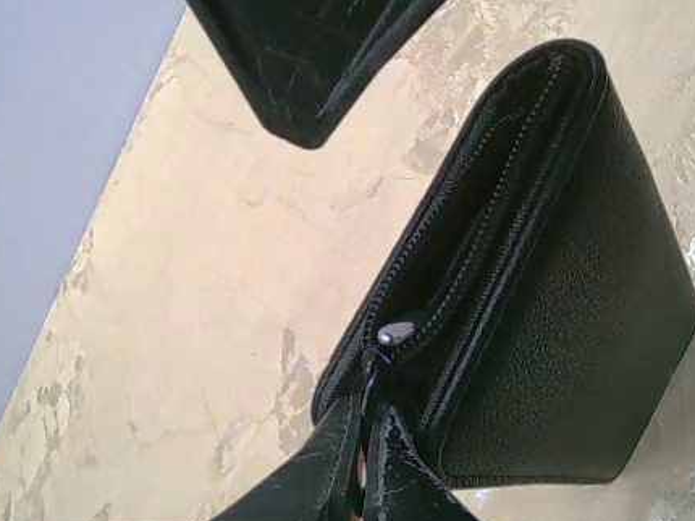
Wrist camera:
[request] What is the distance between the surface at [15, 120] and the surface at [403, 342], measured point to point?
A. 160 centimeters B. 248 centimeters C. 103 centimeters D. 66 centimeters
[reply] D. 66 centimeters
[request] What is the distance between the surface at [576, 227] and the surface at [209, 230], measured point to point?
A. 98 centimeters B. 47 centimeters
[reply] B. 47 centimeters
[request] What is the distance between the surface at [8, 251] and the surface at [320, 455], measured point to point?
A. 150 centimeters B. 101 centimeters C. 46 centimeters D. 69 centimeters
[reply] D. 69 centimeters
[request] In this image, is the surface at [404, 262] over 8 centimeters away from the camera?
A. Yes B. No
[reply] A. Yes
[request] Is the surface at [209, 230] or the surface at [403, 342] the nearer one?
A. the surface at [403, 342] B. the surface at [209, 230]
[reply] A. the surface at [403, 342]
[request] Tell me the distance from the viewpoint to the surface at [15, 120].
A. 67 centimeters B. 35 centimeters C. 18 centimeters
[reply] A. 67 centimeters
